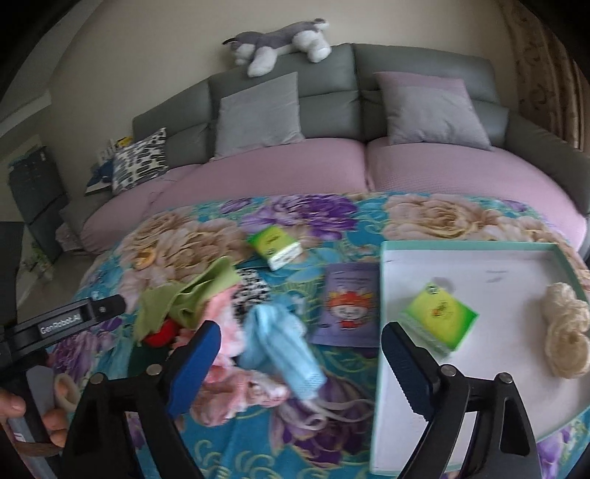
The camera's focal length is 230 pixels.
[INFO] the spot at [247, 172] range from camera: 24.1 inches
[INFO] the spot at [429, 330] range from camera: 6.3 inches
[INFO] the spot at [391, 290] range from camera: 8.9 inches
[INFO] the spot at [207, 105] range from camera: 38.8 inches
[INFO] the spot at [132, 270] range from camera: 13.6 inches
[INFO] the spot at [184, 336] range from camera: 6.7 inches
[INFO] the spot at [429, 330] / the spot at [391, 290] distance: 2.8 inches
